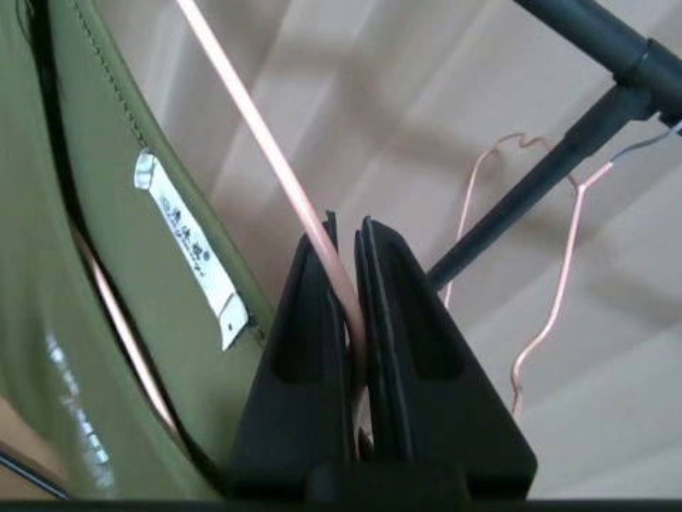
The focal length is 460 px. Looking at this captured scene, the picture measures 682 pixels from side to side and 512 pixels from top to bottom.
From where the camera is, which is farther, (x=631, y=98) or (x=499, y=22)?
(x=499, y=22)

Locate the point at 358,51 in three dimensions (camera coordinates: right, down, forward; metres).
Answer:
(0.021, -0.245, 0.554)

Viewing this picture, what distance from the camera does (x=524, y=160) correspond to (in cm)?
60.1

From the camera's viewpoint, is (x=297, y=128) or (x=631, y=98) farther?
(x=297, y=128)

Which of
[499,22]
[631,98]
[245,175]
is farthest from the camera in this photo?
[245,175]

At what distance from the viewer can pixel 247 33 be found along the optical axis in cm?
55.9

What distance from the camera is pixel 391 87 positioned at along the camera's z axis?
574 millimetres

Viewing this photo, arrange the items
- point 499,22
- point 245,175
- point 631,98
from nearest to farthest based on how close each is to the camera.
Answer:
point 631,98 → point 499,22 → point 245,175

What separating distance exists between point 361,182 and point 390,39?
0.668 feet

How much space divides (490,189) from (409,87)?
180 mm

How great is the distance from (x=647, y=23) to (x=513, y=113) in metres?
0.147

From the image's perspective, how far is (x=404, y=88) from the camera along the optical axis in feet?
1.874

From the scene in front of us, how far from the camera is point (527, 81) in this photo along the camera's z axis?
535mm

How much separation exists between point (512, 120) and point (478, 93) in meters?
0.055

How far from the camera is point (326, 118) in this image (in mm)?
623

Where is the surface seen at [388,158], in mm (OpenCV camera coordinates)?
(65, -134, 640)

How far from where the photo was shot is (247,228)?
80.2cm

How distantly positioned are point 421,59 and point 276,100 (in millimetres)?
198

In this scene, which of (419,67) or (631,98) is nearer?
(631,98)

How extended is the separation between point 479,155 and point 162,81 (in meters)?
0.453

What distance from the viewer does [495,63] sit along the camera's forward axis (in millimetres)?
528

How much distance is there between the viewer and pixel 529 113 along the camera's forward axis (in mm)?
559

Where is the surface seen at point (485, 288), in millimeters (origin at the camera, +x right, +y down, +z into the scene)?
(236, 53, 770)
